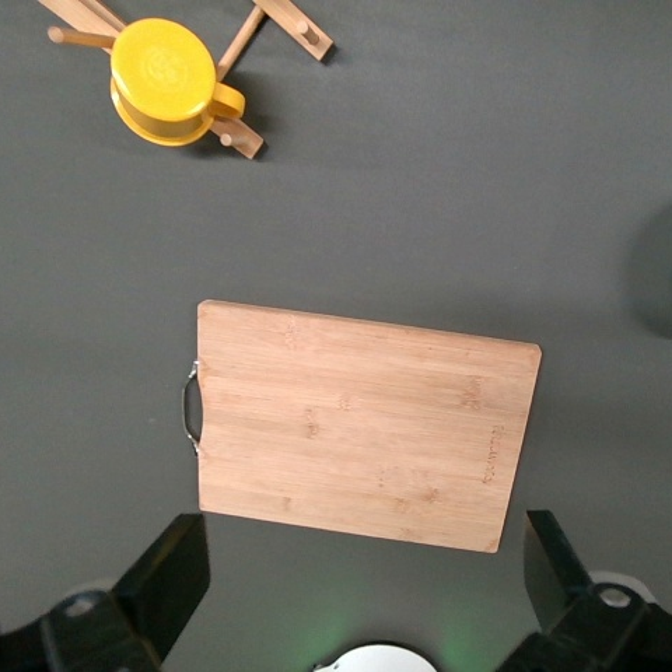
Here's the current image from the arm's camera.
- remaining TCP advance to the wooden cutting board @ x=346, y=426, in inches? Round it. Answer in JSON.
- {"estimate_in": 15}
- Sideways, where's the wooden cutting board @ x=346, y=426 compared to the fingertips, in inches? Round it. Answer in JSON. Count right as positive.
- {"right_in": -2}
